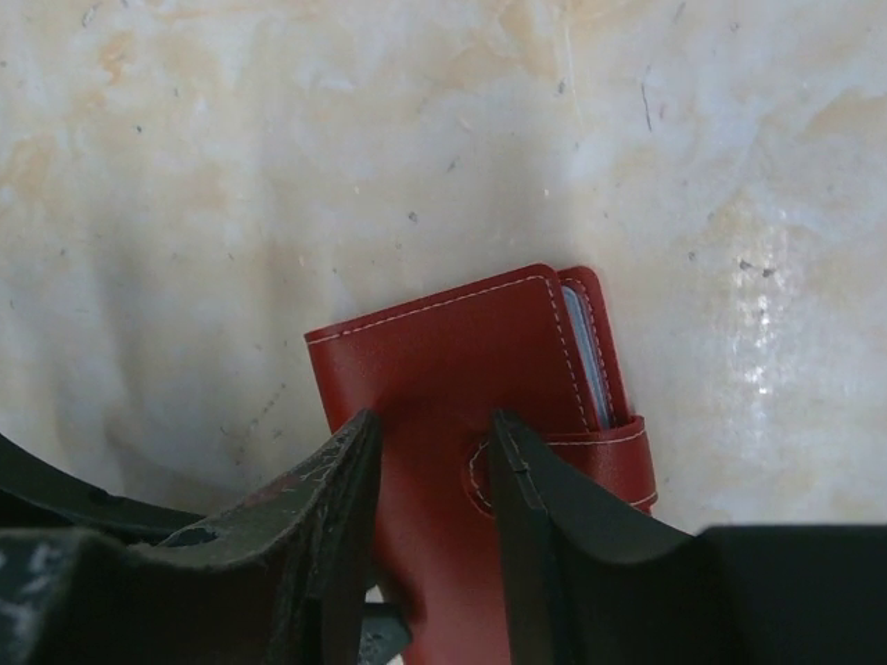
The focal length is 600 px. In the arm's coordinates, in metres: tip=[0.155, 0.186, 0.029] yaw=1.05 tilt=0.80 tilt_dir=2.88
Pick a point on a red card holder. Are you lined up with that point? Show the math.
Red card holder: pixel (495, 345)
Where the gripper would land, going straight down: (442, 415)
Error right in the picture ~ 0.014 m
Error up in the picture ~ 0.018 m
Picture right, in the arm's axes = (cos(yaw), sin(yaw)) = (cos(1.05), sin(1.05)) = (0.498, 0.867)
Picture up, in the arm's axes = (-sin(yaw), cos(yaw)) = (-0.867, 0.498)
Move = error right * picture right + error up * picture up = 0.014 * (0.498, 0.867) + 0.018 * (-0.867, 0.498) = (-0.009, 0.021) m
Goal = tip + move = (0.155, 0.186) + (-0.009, 0.021) = (0.146, 0.207) m
Distance to move = sqrt((-0.009)**2 + 0.021**2) = 0.023 m
Lined up (within 0.02 m)? 0.023 >= 0.02, so no
